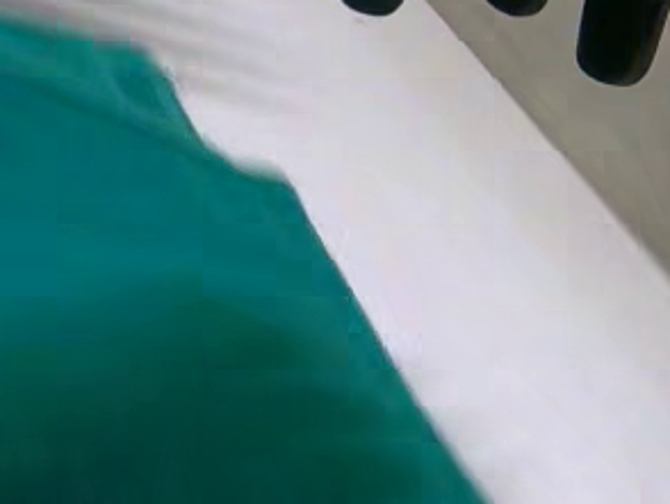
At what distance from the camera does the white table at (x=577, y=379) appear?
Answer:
Looks like 42.1 cm.
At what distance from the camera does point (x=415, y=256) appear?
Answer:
Looks like 42.0 cm.
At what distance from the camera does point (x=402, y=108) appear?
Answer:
Looks like 54.6 cm.
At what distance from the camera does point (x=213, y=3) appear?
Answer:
Looks like 48.3 cm.
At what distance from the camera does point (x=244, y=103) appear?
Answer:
Looks like 43.0 cm.
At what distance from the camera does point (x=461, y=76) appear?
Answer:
Looks like 67.2 cm.
